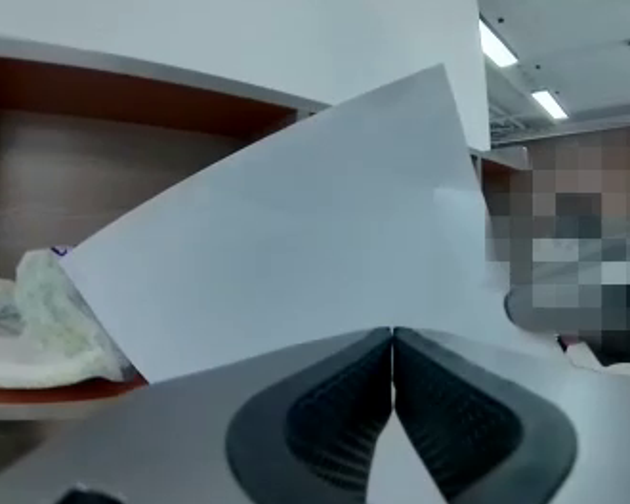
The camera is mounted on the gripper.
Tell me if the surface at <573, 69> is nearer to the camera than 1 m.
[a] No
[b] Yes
a
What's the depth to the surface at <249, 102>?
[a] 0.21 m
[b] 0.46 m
a
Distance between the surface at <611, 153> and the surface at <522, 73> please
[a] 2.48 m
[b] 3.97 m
a
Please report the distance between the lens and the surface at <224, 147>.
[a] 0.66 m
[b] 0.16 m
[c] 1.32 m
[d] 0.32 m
d
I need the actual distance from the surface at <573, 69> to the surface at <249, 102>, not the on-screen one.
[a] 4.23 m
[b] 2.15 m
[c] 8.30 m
a
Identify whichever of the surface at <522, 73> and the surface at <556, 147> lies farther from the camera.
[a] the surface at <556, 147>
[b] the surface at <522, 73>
a
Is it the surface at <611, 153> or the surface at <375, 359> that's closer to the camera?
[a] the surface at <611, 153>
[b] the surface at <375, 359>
b
